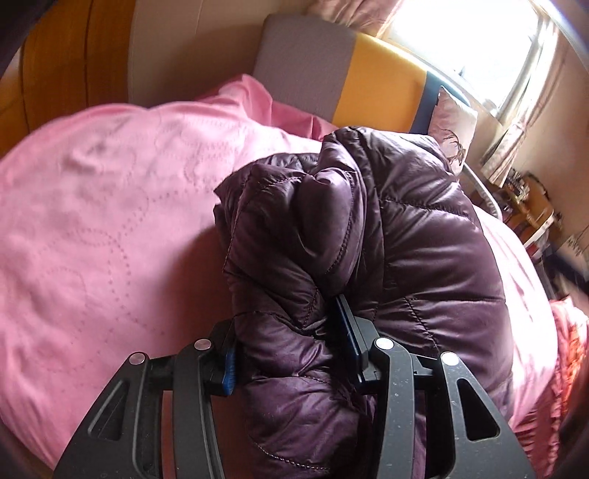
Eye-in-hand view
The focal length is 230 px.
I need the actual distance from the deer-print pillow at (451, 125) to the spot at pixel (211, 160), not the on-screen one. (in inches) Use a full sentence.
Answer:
The vector from the deer-print pillow at (451, 125) to the spot at pixel (211, 160) has a length of 43.4 inches.
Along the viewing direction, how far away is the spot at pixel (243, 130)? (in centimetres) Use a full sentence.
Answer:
Seen from the camera, the spot at pixel (243, 130) lies at a depth of 34.0 centimetres.
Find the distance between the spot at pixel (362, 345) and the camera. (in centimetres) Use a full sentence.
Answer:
Along the camera's viewing axis, the spot at pixel (362, 345) is 7.9 centimetres out.
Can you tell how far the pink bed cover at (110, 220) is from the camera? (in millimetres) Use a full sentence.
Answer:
Relative to the camera, the pink bed cover at (110, 220) sits at a depth of 182 millimetres.
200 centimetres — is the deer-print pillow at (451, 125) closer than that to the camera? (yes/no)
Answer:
yes
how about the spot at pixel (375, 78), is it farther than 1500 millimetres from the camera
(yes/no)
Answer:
no
